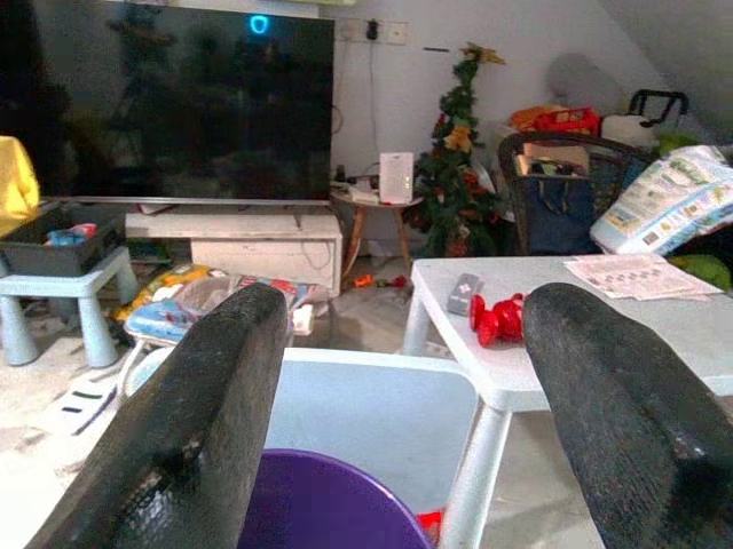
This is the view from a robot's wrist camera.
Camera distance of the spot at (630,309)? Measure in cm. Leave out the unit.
98.6

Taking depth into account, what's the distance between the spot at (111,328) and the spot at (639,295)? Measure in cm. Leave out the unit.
145.4

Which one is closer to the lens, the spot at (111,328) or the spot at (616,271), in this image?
spot at (616,271)

